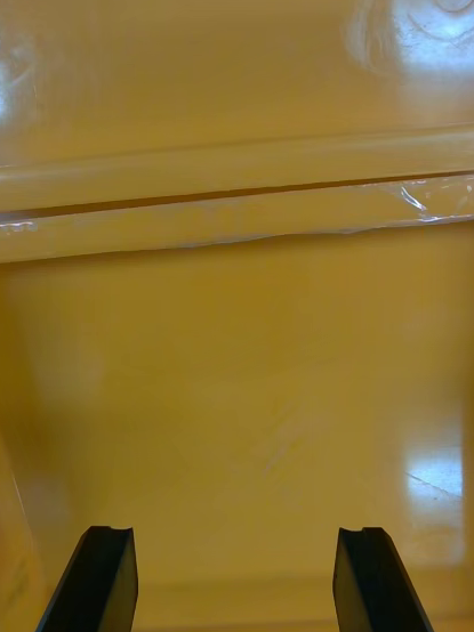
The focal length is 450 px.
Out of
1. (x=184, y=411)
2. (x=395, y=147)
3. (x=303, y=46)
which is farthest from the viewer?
(x=184, y=411)

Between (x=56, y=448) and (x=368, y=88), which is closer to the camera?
(x=368, y=88)

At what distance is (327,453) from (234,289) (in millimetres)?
114

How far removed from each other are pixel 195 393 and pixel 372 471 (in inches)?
4.62

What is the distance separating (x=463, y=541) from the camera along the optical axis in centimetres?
28.4

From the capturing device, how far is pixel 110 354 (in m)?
0.25

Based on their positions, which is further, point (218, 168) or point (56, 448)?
point (56, 448)

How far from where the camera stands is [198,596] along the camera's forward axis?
0.980 feet

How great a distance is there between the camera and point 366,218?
163mm

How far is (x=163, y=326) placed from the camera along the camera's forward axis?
243 mm

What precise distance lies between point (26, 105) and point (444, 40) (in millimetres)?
195

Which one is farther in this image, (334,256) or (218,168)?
(334,256)

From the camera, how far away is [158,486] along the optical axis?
27.3 cm

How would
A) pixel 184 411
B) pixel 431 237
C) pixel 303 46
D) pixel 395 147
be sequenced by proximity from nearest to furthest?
pixel 395 147 < pixel 303 46 < pixel 431 237 < pixel 184 411

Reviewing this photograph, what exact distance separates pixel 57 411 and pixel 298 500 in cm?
15.4

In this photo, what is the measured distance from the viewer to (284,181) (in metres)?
0.16

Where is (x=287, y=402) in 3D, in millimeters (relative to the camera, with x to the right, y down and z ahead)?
(29, 49, 256)

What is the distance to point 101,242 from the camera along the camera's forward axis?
16.7 centimetres

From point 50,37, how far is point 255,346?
0.579 ft

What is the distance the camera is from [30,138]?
217 mm

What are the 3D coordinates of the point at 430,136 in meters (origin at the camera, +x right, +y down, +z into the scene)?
(0.067, -0.063, 0.156)

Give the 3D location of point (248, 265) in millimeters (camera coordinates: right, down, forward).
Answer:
(6, -26, 233)

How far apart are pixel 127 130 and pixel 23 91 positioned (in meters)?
0.05
